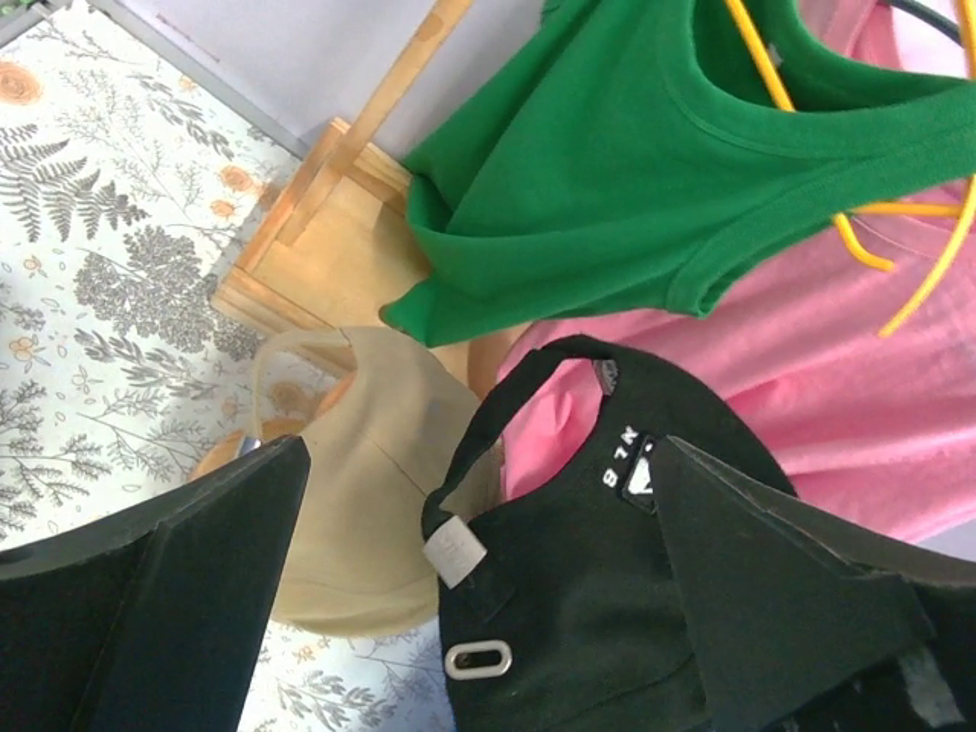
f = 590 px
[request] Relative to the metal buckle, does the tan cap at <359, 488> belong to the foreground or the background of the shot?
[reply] the background
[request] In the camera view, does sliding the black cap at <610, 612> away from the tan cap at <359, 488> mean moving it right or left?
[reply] right
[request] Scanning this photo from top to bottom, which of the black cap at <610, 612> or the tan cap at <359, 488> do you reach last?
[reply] the black cap
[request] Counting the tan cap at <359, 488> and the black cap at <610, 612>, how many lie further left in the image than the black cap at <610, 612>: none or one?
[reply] one
